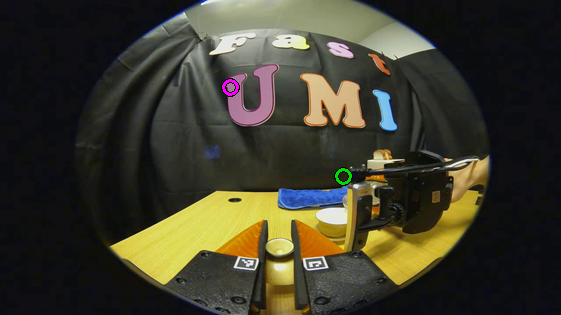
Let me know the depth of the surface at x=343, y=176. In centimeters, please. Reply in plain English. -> The surface at x=343, y=176 sits 63.2cm from the camera.
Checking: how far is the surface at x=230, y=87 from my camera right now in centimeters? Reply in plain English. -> Seen from the camera, the surface at x=230, y=87 lies at a depth of 56.6cm.
